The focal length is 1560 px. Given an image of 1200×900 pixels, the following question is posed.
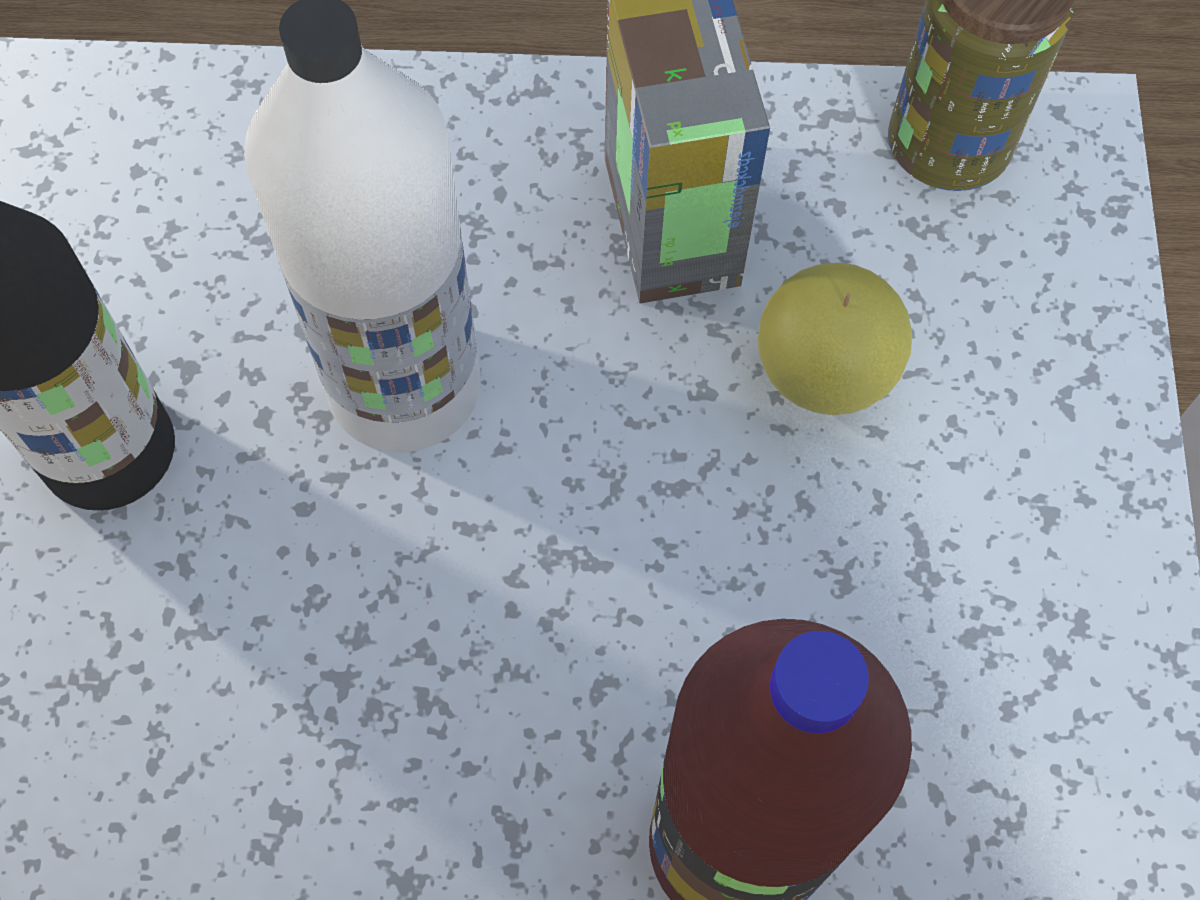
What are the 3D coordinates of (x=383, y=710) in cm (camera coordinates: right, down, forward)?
(-11.3, 13.6, 81.2)

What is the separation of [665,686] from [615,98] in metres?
0.32

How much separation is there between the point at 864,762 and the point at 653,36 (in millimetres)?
412

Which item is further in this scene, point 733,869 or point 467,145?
point 467,145

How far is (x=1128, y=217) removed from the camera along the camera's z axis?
3.075 ft

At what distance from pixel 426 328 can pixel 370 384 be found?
0.06m

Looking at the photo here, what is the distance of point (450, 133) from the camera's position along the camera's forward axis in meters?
0.96

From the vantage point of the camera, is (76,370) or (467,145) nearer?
(76,370)

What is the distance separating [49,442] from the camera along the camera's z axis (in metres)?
0.77

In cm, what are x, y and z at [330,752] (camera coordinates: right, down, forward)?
(-13.9, 15.6, 80.3)

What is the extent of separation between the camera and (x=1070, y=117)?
0.97m

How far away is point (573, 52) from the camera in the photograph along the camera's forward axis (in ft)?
6.97

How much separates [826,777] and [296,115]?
33.2 centimetres

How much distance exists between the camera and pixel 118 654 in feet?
2.70

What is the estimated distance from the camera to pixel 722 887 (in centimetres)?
65.5

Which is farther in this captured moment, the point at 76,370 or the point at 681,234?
the point at 681,234

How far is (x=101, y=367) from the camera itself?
0.75 metres
